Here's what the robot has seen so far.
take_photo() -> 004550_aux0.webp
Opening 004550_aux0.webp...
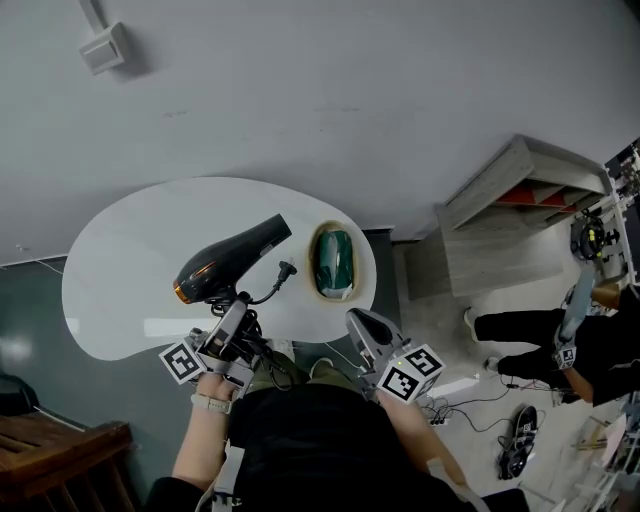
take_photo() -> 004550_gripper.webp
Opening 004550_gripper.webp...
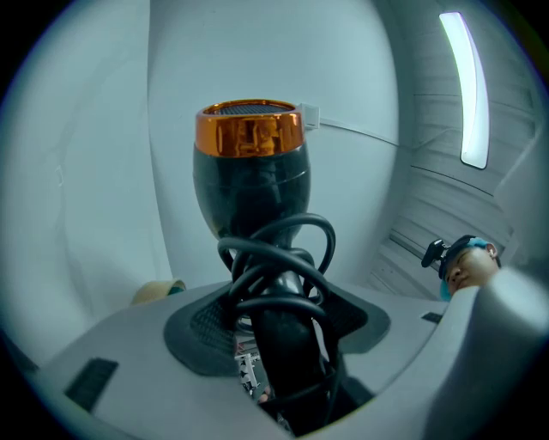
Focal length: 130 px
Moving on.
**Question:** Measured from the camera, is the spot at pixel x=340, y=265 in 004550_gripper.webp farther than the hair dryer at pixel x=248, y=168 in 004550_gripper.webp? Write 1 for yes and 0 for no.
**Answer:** 1

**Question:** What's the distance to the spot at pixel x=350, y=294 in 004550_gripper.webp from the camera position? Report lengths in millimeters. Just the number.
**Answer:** 72

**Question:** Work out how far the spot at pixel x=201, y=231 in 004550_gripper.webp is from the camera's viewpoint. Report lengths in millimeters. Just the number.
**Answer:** 499

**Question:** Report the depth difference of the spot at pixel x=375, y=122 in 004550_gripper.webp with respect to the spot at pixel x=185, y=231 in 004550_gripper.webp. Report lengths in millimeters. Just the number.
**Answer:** 82

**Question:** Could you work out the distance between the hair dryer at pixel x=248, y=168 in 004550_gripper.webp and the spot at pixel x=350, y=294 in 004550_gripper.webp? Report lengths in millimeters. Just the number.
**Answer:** 108

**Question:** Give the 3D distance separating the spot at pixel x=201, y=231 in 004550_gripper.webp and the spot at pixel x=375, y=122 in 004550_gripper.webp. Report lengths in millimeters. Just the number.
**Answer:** 1110

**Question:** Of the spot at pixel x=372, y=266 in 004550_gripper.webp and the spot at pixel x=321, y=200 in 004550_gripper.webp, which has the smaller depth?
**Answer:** spot at pixel x=321, y=200 in 004550_gripper.webp

